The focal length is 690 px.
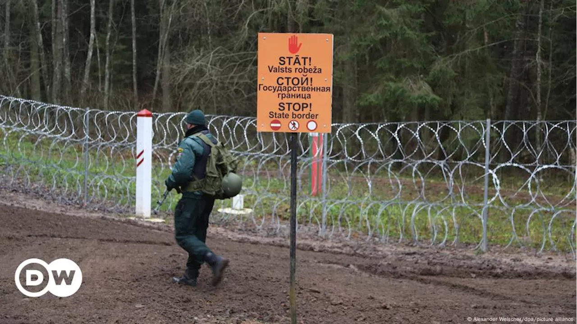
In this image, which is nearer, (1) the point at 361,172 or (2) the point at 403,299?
(2) the point at 403,299

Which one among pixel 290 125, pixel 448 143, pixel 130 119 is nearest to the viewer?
pixel 290 125

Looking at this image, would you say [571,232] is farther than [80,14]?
No

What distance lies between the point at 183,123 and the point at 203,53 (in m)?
6.64

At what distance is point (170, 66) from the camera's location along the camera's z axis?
28094 mm

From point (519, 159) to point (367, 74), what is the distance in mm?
5992

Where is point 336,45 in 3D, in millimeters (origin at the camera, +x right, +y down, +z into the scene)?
(1611, -3911, 23312)

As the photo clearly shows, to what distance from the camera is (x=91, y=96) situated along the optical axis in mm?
28141

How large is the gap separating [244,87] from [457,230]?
1669 centimetres

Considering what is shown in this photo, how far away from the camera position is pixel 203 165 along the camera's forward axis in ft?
22.1

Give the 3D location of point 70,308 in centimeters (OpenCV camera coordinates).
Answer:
(-192, 130, 613)

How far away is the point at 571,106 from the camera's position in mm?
24562

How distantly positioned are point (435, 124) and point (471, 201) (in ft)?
27.0

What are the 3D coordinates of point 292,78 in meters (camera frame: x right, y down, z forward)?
(0.04, -0.68, 5.70)

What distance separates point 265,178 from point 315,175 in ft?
15.7

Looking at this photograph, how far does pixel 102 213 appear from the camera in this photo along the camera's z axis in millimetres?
12594

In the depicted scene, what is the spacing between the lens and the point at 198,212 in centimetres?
675

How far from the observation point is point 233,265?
7.91 metres

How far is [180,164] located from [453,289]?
11.6 feet

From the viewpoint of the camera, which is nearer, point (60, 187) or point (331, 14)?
point (60, 187)

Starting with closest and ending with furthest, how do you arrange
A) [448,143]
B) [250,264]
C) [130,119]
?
[250,264]
[130,119]
[448,143]

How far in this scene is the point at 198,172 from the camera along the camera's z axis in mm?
6707

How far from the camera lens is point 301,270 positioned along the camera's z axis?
819 centimetres
